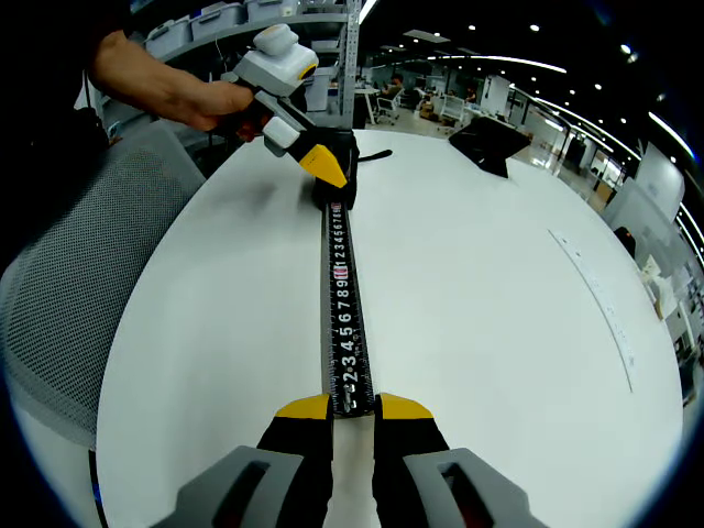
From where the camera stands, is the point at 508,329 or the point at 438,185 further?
the point at 438,185

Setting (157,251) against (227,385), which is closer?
(227,385)

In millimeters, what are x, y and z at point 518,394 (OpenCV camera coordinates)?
(127, 89, 132)

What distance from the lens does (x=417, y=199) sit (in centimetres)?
29.1

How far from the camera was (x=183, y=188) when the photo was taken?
0.292 meters

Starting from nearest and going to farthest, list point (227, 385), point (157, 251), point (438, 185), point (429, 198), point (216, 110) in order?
point (227, 385)
point (216, 110)
point (157, 251)
point (429, 198)
point (438, 185)

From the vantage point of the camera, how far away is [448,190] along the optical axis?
1.052 ft

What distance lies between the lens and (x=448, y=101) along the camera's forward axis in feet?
11.637

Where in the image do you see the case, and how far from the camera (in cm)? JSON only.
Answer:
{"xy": [344, 146], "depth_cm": 21.8}

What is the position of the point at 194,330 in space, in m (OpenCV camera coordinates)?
(-0.130, 0.041, 0.151)

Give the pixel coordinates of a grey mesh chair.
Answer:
(77,286)

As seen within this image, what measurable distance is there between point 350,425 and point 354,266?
0.117 m

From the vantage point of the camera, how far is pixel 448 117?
3696 mm

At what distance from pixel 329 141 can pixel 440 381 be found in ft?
0.798

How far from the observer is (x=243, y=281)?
187 millimetres

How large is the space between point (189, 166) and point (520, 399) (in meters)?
0.538

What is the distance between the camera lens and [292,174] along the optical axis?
0.327 metres

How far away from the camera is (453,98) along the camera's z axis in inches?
136.05

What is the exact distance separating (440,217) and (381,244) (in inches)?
3.93
